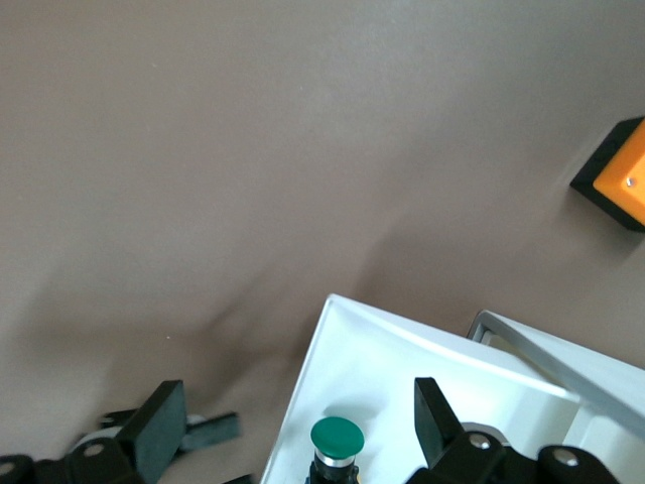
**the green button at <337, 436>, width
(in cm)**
3.3 cm

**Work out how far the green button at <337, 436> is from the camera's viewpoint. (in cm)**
27.2 cm

